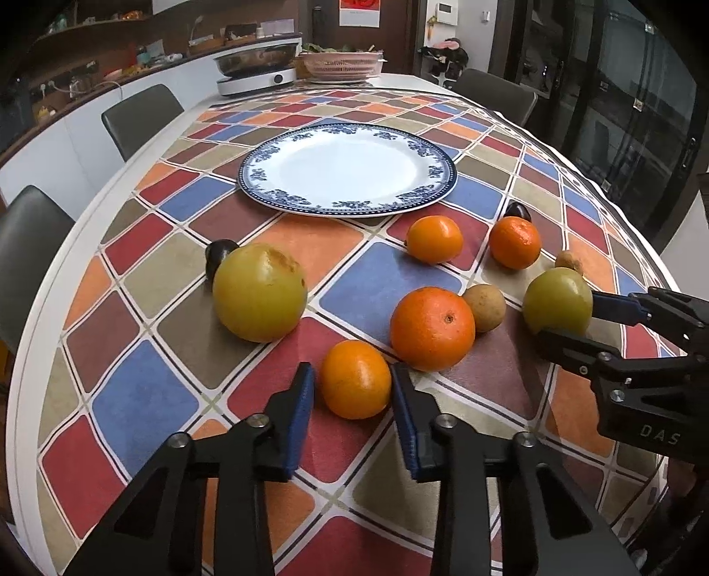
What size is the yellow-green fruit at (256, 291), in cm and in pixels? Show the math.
Real span ≈ 4.7 cm
Edge pixels: (256, 243), (256, 343)
Span in pixels = 343 − 243 = 100 px
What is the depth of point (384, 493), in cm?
9.8
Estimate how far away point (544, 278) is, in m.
0.13
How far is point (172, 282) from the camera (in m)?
0.17
